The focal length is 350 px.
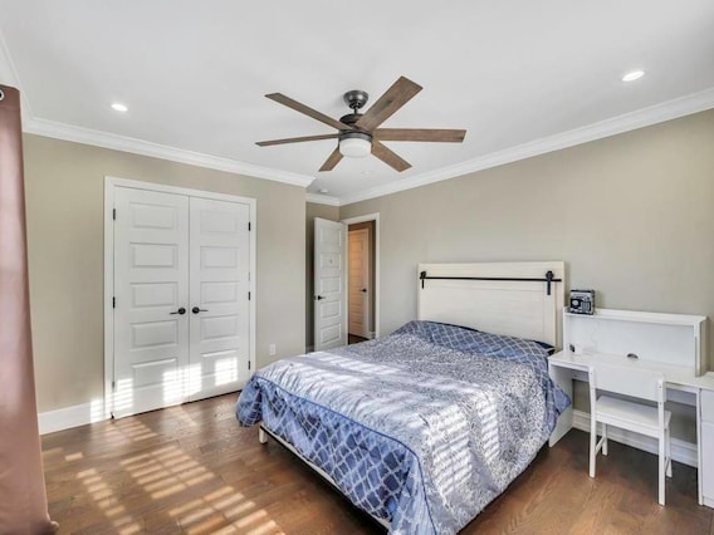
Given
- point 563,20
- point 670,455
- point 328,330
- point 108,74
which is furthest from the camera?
point 328,330

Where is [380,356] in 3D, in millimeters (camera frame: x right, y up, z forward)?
(193, -768, 3003)

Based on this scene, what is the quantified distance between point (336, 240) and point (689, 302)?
375cm

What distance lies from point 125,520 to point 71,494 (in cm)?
51

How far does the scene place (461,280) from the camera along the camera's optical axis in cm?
377

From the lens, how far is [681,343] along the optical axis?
254 cm

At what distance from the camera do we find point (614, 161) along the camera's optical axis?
2.85m

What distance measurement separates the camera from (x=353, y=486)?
177 centimetres

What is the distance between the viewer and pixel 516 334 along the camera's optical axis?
334 centimetres

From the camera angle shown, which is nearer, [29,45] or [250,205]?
[29,45]

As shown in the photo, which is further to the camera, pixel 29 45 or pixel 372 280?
pixel 372 280

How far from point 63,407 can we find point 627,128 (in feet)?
16.7

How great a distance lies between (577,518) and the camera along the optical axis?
1962 mm

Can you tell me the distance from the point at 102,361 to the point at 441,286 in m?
3.42

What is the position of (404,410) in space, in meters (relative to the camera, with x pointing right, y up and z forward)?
(0.24, -0.76, 1.85)

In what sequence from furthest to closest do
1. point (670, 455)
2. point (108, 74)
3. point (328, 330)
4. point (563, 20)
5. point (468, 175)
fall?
point (328, 330) → point (468, 175) → point (670, 455) → point (108, 74) → point (563, 20)

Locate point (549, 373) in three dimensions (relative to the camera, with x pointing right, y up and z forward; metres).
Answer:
(1.47, -0.81, 2.72)

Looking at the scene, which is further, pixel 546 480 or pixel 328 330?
pixel 328 330

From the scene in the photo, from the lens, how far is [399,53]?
1.90 meters

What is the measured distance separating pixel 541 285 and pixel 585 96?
154 centimetres

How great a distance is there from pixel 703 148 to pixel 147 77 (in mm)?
3708

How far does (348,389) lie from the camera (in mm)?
2103

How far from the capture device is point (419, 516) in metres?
1.48
